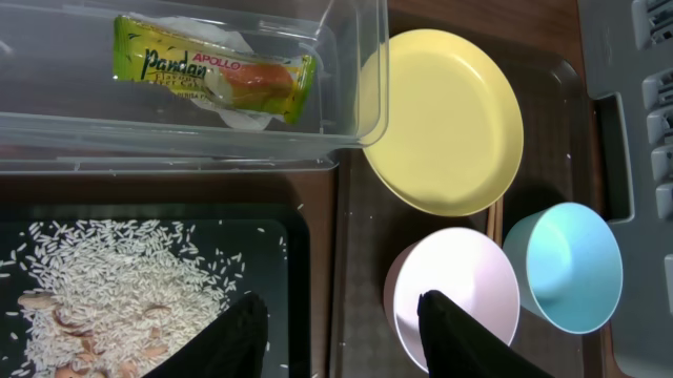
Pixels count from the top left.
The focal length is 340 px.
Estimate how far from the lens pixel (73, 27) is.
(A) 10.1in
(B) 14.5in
A
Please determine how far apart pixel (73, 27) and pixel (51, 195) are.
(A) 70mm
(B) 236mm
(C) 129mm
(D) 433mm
C
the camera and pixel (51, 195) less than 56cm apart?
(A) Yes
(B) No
A
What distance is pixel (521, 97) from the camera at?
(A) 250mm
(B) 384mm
B
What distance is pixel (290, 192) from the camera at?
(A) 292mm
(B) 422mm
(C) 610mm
A
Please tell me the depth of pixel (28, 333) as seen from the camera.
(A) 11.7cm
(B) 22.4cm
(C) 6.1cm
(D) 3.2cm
B
